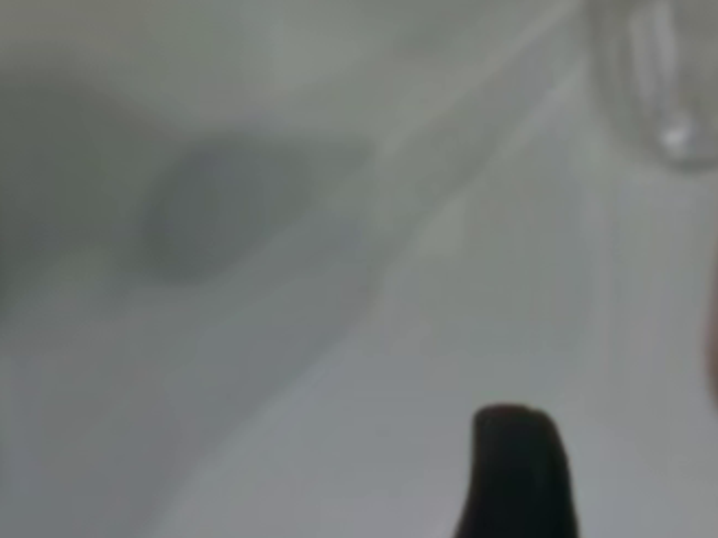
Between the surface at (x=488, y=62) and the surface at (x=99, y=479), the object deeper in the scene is the surface at (x=488, y=62).
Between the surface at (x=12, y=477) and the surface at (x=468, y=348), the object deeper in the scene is the surface at (x=468, y=348).
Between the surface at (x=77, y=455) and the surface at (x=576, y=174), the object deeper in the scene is the surface at (x=576, y=174).
